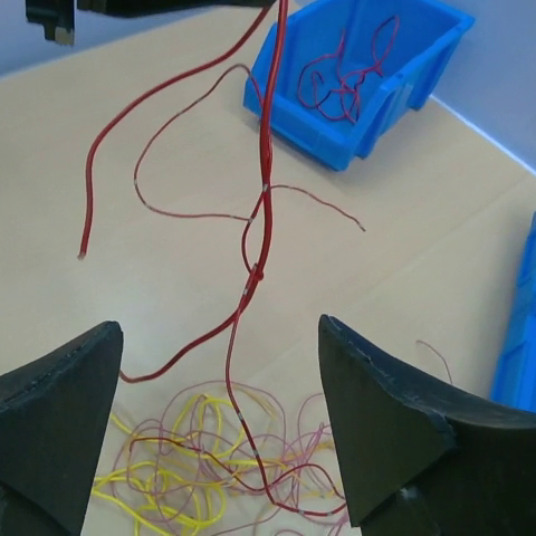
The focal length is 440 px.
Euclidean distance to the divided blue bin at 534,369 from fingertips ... 319 mm
